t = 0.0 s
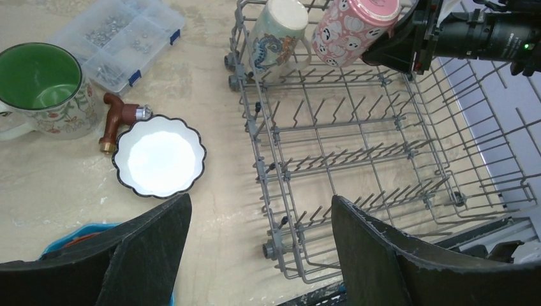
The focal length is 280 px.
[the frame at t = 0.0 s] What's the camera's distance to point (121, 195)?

About 44.7 cm.

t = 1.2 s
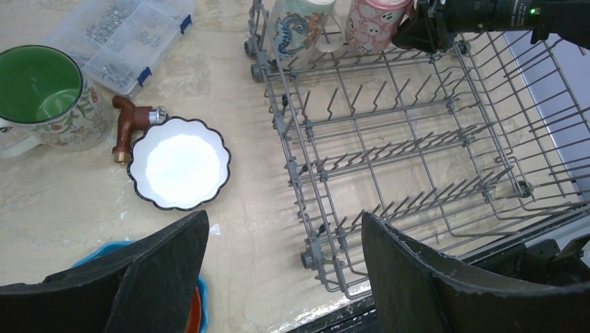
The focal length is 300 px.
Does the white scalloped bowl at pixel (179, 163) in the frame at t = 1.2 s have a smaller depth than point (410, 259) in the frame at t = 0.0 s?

No.

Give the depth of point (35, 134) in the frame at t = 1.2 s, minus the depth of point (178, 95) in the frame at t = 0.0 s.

-16.1 cm.

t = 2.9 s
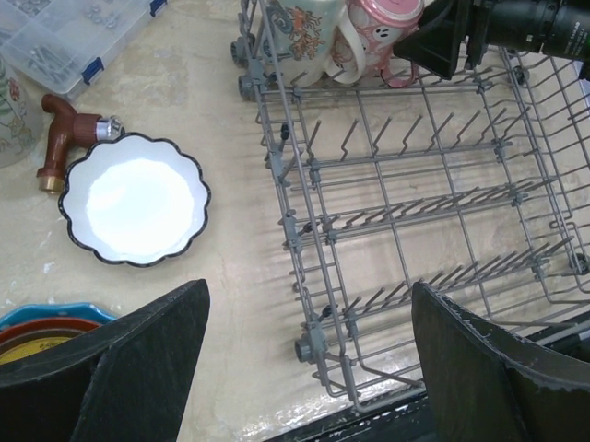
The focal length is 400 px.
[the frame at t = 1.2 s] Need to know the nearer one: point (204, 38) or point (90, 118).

Point (90, 118).

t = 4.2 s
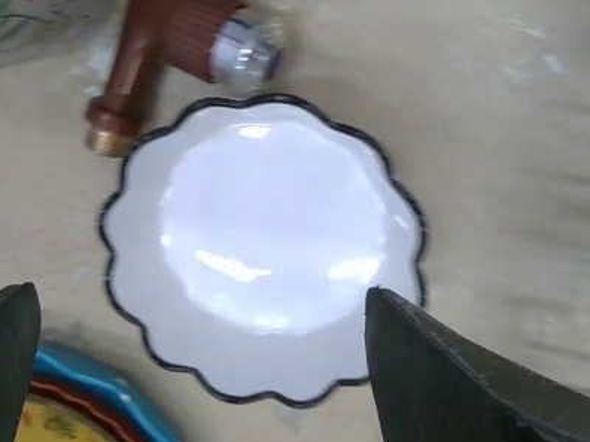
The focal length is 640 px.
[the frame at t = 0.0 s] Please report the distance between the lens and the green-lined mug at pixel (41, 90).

About 43.7 cm.

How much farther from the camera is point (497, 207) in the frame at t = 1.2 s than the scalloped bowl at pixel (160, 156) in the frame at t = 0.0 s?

12.2 cm.

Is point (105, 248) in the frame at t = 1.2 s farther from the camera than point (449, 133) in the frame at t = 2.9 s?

No.

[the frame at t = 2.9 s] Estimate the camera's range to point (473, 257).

About 56.1 cm.

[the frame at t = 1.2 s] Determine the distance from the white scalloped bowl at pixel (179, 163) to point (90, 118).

About 12.9 cm.

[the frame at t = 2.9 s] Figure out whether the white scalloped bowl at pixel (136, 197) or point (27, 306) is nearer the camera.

Point (27, 306).

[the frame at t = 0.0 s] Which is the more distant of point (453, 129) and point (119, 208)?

Point (453, 129).

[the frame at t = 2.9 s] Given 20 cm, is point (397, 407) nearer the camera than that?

No.

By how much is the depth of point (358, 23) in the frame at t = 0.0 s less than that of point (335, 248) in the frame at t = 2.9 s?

14.3 cm.

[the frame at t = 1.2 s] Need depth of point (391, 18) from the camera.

About 44.5 cm.

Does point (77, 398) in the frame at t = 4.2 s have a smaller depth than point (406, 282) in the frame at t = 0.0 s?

No.

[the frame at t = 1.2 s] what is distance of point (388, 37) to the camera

About 48.3 cm.

